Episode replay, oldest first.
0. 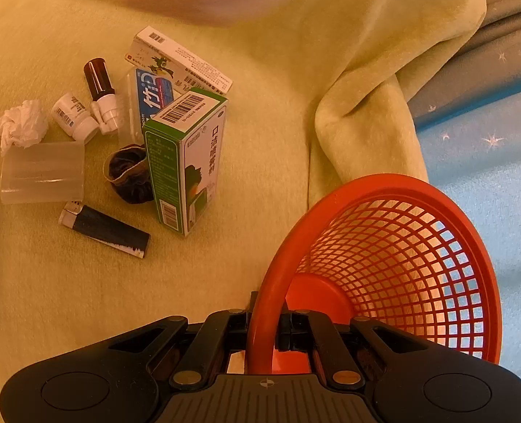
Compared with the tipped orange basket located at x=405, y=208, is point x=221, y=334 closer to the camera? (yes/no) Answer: yes
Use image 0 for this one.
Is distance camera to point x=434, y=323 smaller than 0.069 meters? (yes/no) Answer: no
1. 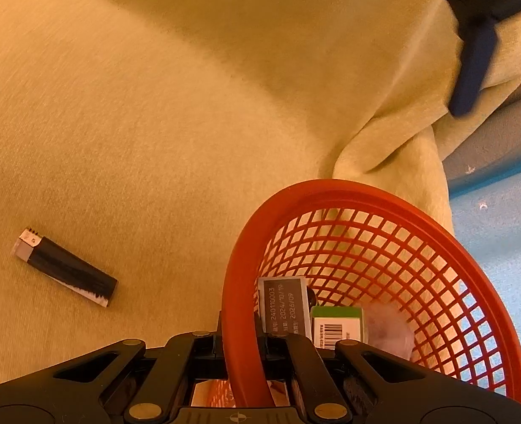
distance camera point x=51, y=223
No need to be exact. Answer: 0.14 meters
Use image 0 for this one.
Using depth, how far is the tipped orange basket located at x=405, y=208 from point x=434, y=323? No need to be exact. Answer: 0.10 meters
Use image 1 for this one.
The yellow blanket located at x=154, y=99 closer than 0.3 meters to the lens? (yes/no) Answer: yes
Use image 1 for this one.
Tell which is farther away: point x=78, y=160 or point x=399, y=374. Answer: point x=78, y=160
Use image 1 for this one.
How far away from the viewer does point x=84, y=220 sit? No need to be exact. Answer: 0.16 meters
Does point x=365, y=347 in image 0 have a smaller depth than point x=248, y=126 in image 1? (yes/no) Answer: yes
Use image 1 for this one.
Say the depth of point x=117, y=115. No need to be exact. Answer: 0.20 meters
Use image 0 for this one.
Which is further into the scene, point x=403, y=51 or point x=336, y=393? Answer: point x=403, y=51
